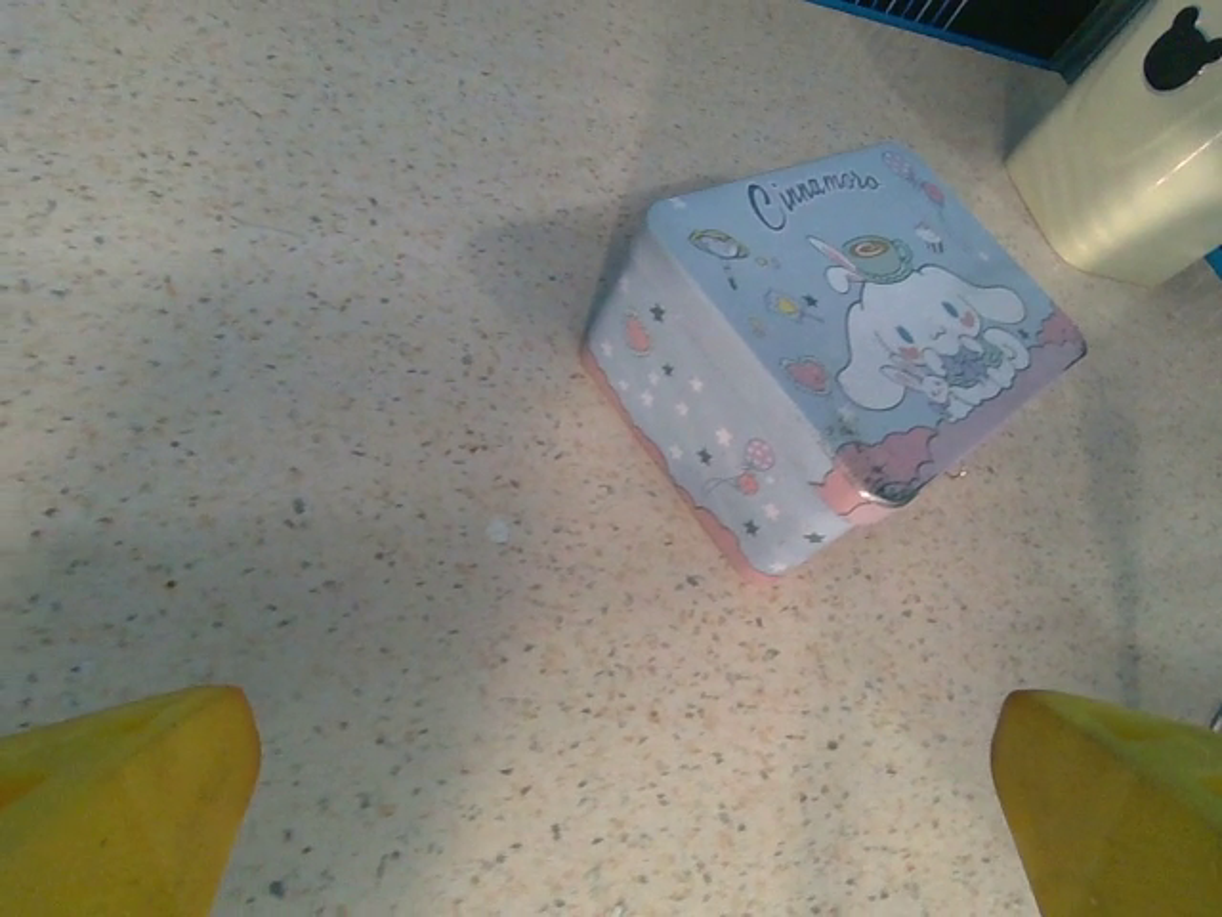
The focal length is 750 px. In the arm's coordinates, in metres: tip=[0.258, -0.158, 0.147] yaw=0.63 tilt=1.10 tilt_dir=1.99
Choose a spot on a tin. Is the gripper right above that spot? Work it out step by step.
Tin: pixel (833, 348)
Where the gripper would land: (425, 843)
Error right in the image: about 0.100 m
Error up in the image: about 0.147 m
Image right, in the arm's axes = (cos(yaw), sin(yaw)) = (cos(0.63), sin(0.63)) = (0.808, 0.589)
Image up, in the arm's axes = (-sin(yaw), cos(yaw)) = (-0.589, 0.808)
Move = error right * image right + error up * image up = 0.100 * (0.808, 0.589) + 0.147 * (-0.589, 0.808) = (-0.006, 0.178) m
New position = tip + move = (0.258, -0.158) + (-0.006, 0.178) = (0.252, 0.020) m
Length of the move = sqrt((-0.006)^2 + 0.178^2) = 0.178 m
Lined up (within 0.02 m)? 0.178 >= 0.02, so no
